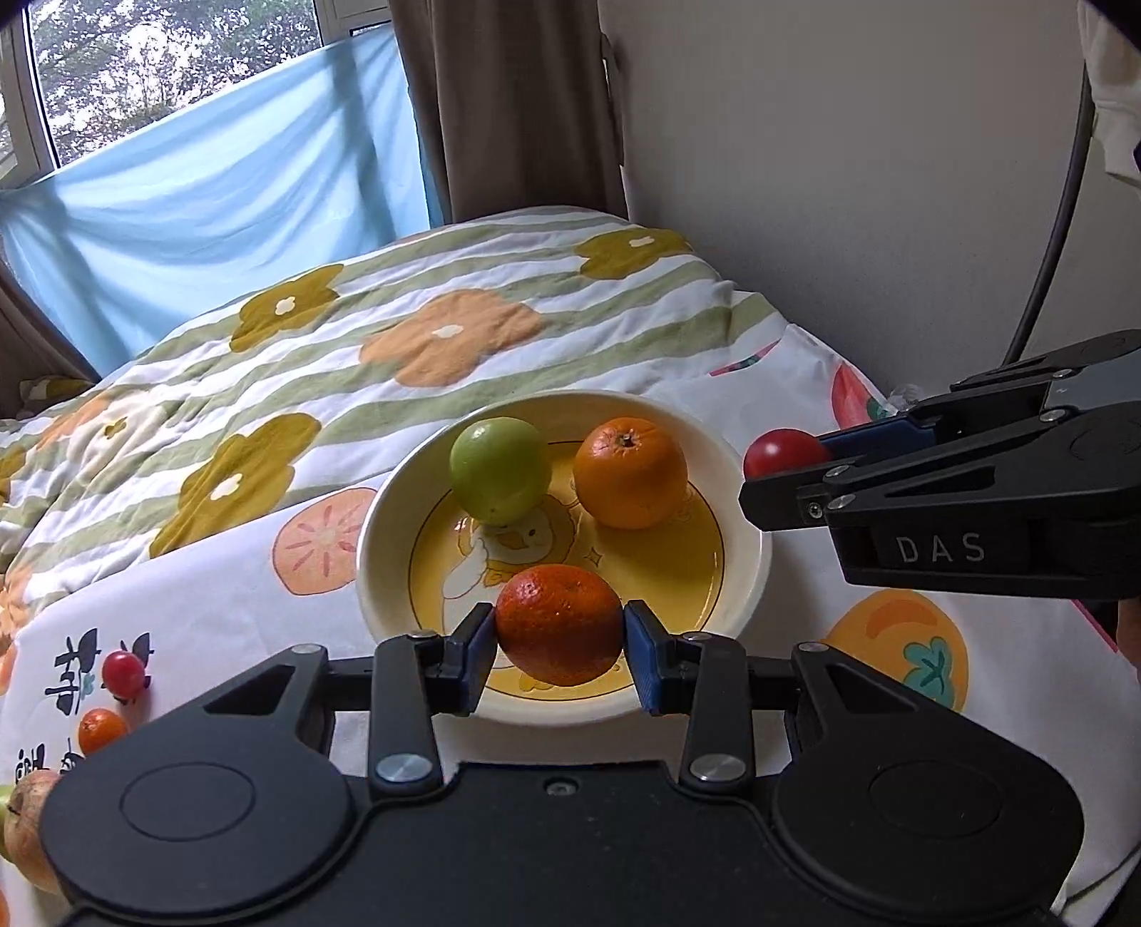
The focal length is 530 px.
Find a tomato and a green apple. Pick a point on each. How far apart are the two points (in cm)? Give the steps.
Tomato: at (786, 448), depth ≈ 16.2 cm
Green apple: at (500, 468), depth ≈ 25.7 cm
Offset in the image plane ≈ 10.2 cm
Depth offset = 25.7 − 16.2 = 9.5 cm
Distance = √(offset in the image plane² + depth offset²) = √(10.2² + 9.5²) = 13.9 cm
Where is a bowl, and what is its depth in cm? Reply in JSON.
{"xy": [426, 561], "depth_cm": 27.1}
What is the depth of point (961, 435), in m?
0.14
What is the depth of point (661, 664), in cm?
10.5
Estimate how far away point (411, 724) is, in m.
0.07
